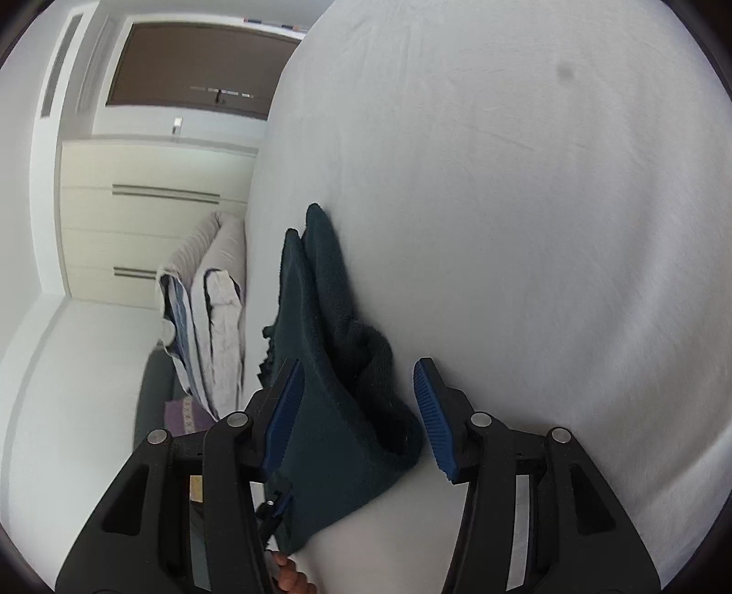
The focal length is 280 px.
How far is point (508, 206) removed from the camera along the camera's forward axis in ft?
0.306

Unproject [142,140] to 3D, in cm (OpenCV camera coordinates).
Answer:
(-177.5, -130.6, 150.6)

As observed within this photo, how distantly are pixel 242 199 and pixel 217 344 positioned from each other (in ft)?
5.582

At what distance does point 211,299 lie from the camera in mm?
740

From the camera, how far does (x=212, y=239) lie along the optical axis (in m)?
1.208

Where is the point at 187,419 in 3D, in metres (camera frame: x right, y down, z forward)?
(-1.027, 0.694, 1.341)

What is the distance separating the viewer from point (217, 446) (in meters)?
0.065

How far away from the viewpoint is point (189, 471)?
0.063 metres

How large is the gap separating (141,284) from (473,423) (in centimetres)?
293.9

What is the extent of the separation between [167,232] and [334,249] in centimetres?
245.0

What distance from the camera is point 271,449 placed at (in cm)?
7.4

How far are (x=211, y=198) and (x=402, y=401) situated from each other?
2.395 meters

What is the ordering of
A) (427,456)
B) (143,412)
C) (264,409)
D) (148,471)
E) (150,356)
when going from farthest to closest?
(150,356)
(143,412)
(427,456)
(264,409)
(148,471)

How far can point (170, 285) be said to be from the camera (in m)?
0.784

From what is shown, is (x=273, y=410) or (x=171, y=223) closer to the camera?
(x=273, y=410)

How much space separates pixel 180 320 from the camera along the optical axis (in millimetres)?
807

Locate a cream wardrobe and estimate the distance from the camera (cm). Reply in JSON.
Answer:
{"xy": [151, 196], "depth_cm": 175.1}

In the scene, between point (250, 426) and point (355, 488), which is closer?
point (250, 426)
